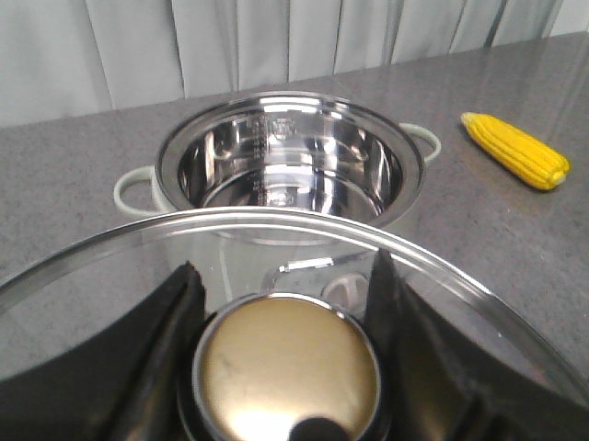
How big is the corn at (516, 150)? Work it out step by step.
True size ~ 17.6 cm
Opposite edges: (462, 114), (563, 181)
Apparent size = sqrt((563 - 462)**2 + (181 - 114)**2) = 121 px
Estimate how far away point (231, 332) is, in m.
0.098
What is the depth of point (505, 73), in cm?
86.5
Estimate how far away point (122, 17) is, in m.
0.640
